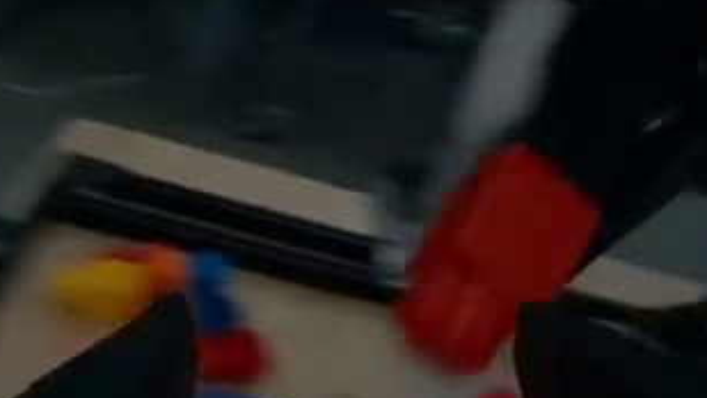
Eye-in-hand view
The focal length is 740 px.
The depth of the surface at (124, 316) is 0.52 meters.
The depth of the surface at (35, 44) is 2.93 meters.
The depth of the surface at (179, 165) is 0.71 meters.
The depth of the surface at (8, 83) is 2.60 meters.
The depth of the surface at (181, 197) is 0.66 meters.
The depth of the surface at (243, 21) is 3.19 meters.
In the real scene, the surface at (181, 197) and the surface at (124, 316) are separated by 0.16 meters, point to point.
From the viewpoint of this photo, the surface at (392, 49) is 3.71 meters away.
